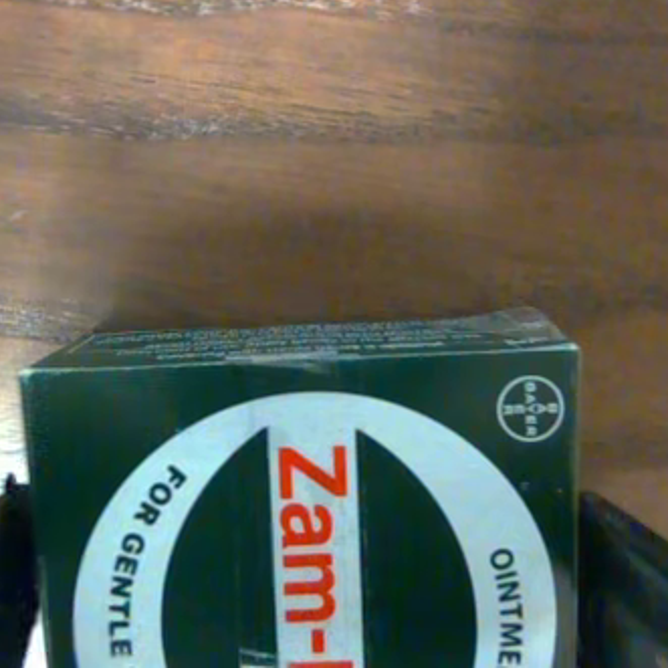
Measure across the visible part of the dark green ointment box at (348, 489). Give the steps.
Actual size ≈ 6.2 cm
Endpoints: (33, 489), (576, 489)
Size in the image = 576 - 33 = 543 px
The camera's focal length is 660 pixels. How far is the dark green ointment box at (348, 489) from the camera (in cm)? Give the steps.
Depth = focal length · actual size / size in the image = 660 · 6.2 / 543 = 7.5 cm
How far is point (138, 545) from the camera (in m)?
0.07
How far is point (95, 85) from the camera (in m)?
0.09
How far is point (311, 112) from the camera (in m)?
0.10
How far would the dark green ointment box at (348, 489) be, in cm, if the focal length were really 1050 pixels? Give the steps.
Depth = focal length · actual size / size in the image = 1050 · 6.2 / 543 = 12.0 cm
